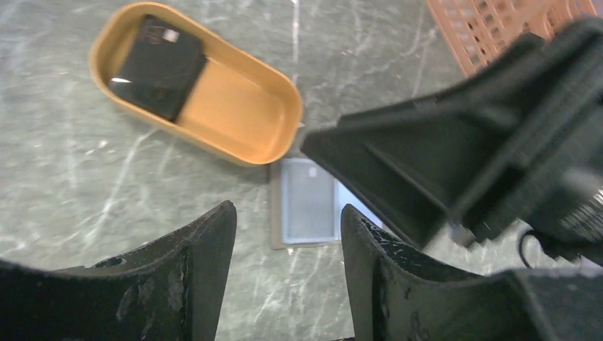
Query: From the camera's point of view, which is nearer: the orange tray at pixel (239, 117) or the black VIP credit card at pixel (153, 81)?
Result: the black VIP credit card
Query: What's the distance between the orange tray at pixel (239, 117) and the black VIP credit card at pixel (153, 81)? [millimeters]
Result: 92 millimeters
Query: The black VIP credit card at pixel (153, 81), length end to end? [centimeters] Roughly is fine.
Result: 9 centimeters
